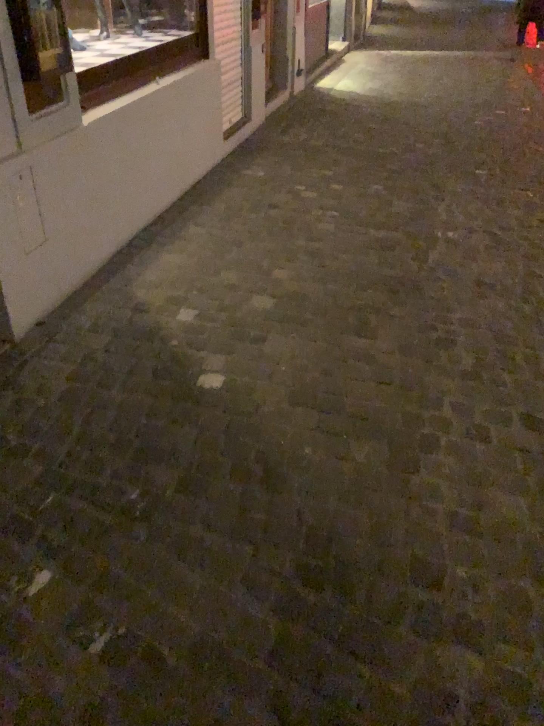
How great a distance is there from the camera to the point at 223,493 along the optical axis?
170cm

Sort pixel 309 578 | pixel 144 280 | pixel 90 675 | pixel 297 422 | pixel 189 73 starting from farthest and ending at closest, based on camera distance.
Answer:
1. pixel 189 73
2. pixel 144 280
3. pixel 297 422
4. pixel 309 578
5. pixel 90 675

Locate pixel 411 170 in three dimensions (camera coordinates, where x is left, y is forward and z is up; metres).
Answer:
(-1.05, 4.54, 1.38)

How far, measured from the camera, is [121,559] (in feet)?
4.94

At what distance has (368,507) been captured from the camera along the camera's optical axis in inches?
66.4

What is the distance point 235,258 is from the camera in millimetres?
3041

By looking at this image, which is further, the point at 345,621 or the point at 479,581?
the point at 479,581

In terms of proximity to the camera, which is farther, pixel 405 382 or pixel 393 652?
pixel 405 382

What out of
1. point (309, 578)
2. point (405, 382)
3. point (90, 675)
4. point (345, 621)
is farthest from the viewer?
point (405, 382)

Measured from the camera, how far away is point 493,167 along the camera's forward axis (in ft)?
15.4

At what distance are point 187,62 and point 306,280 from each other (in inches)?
71.4

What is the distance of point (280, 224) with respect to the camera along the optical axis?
346 centimetres

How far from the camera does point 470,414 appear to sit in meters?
2.06

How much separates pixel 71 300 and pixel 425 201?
242 cm

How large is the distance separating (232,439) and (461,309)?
135 cm

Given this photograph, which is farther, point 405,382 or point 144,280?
point 144,280

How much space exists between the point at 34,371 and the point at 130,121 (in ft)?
4.87

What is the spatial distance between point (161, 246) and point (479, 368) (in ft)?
5.52

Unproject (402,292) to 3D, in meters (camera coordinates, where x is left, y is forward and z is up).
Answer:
(-0.61, 2.82, 0.29)

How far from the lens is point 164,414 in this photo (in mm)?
1970

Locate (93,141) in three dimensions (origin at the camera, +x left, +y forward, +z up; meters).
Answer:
(0.77, 2.65, 0.93)

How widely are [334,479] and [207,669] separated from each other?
2.15 ft

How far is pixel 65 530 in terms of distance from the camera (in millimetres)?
1580
